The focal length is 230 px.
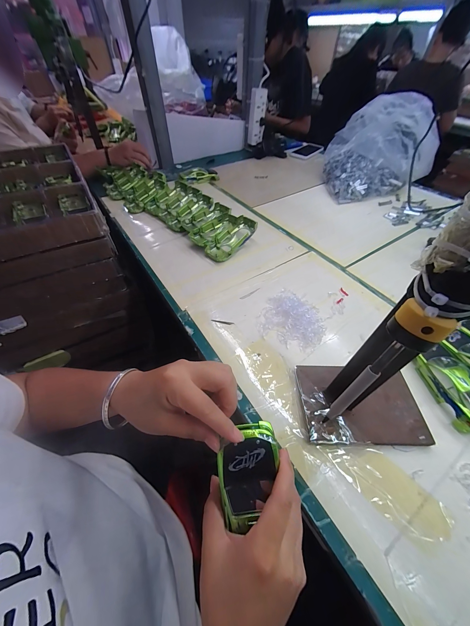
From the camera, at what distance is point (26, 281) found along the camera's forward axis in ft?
1.484

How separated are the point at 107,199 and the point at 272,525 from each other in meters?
0.794

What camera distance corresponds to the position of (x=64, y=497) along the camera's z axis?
25.2cm

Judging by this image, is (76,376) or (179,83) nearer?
(76,376)

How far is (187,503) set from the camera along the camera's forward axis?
467 millimetres

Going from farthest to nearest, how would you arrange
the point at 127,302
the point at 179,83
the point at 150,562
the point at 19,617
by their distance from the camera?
the point at 179,83 → the point at 127,302 → the point at 150,562 → the point at 19,617

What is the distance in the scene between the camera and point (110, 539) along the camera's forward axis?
0.271 metres

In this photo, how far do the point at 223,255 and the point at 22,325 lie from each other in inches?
18.01

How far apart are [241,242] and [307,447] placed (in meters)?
0.402

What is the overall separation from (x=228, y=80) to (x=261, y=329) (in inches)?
49.00

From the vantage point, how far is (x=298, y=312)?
40.1cm

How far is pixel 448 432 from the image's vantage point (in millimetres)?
293

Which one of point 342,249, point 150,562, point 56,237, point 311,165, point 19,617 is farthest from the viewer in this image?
point 311,165

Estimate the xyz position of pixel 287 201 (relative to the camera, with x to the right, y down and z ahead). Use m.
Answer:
(0.157, -0.334, 0.698)

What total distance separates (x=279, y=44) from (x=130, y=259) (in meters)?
1.344

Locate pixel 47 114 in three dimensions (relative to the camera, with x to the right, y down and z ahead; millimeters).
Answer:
(-906, -960, 1126)

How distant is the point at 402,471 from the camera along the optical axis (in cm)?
26.7

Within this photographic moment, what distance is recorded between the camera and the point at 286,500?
0.583ft

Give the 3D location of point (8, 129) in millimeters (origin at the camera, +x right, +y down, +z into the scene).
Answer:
(-644, -523, 662)

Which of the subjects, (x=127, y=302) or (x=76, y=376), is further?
(x=127, y=302)

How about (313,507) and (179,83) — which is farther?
(179,83)

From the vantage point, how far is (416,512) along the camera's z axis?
244 millimetres

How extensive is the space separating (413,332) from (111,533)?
0.381 m
